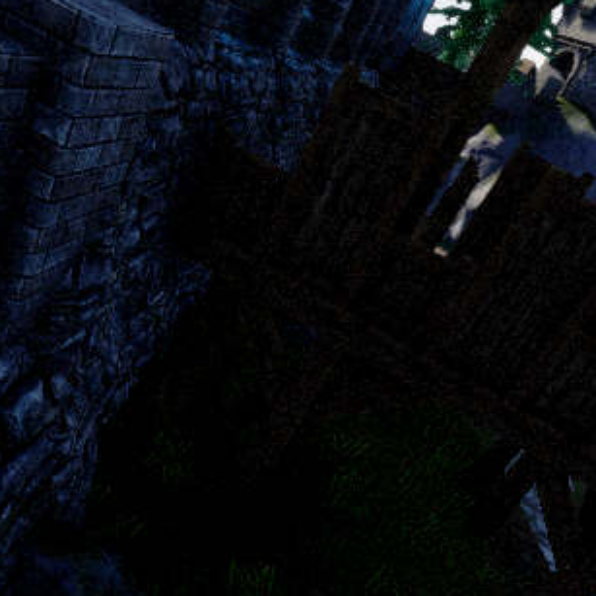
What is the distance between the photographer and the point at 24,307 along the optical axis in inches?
163

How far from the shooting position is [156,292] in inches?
285

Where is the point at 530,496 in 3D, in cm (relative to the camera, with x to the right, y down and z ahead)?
(516, 450, 1441)

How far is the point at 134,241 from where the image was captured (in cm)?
592

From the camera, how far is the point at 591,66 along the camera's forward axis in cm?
4379

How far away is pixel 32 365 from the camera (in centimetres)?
442

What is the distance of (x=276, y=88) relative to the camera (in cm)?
964

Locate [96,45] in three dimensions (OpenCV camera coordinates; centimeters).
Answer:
(-114, -139, 341)

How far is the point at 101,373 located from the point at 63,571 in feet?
5.54

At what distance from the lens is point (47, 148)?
3.63 meters

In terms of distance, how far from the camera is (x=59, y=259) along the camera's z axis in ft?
14.0

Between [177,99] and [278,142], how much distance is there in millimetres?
4990

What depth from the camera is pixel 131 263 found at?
6.15 metres

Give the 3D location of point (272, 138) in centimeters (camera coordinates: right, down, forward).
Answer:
(-48, -263, 1048)
